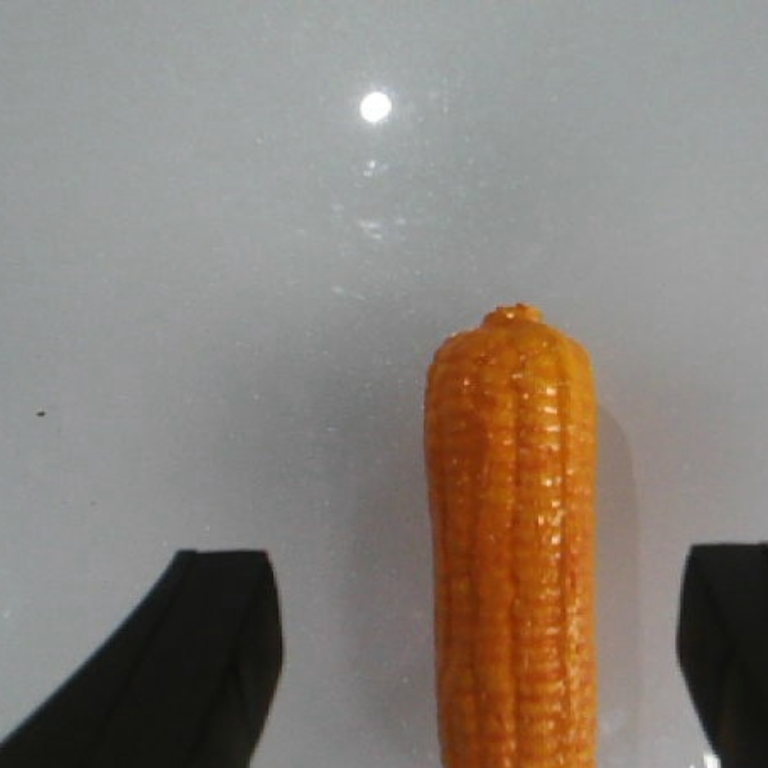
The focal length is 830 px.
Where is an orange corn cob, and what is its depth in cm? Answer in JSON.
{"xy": [508, 397], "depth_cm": 20.0}
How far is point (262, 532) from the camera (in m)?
0.251
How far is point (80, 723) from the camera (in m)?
0.079
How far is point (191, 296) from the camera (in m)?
0.266
